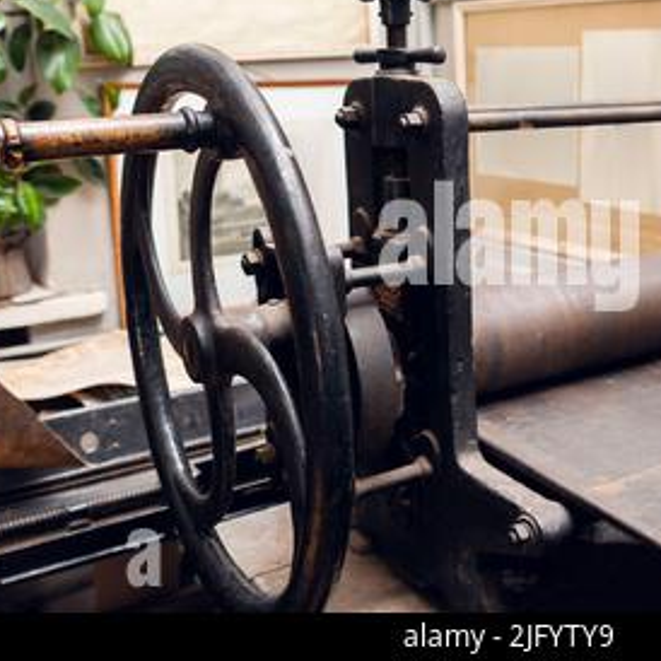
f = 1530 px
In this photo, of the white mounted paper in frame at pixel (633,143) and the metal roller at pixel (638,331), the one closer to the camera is the metal roller.
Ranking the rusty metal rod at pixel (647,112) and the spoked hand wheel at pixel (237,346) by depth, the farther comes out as the rusty metal rod.
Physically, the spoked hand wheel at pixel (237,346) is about 2.3 feet in length.
